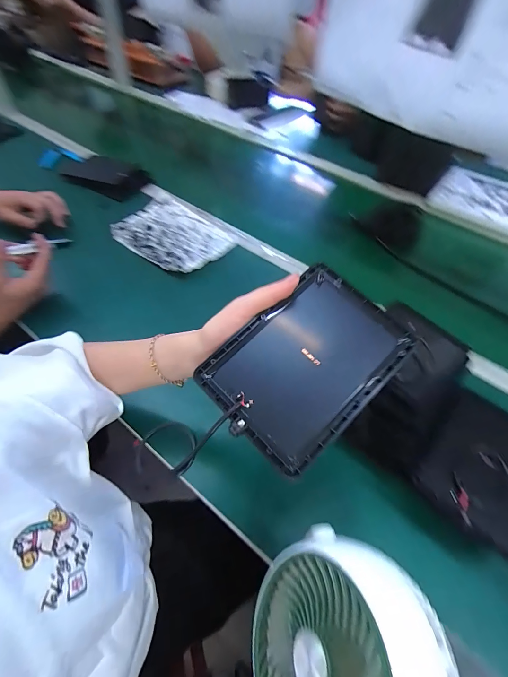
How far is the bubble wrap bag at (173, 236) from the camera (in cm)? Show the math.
Endpoints: (110, 226), (236, 244)
Real span ≈ 26.2 cm
Span in pixels = √((236 - 110)² + (244 - 226)²) = 127 px
Focal length ≈ 330 px
Distance = focal length × real span / span in pixels = 330 × 26.2 / 127 = 68.1 cm
